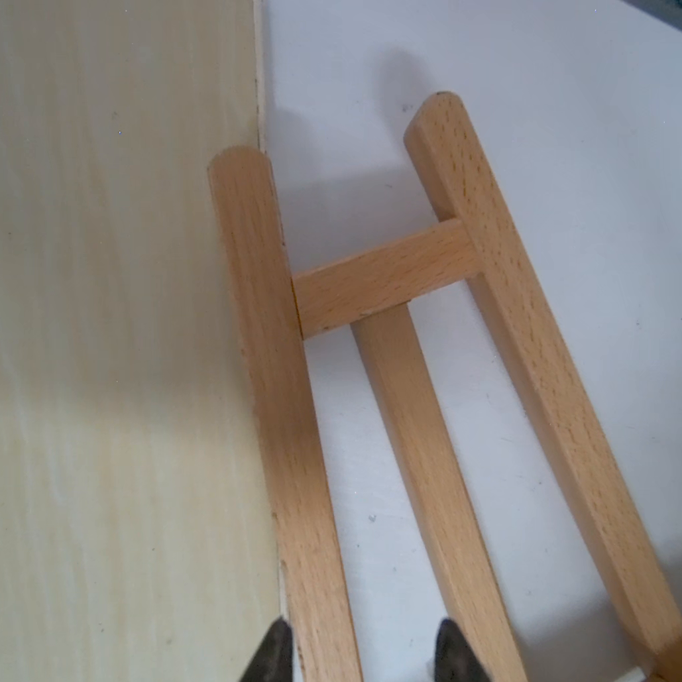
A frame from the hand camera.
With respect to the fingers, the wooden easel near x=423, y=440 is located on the right.
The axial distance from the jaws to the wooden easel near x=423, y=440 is 7.6 cm.
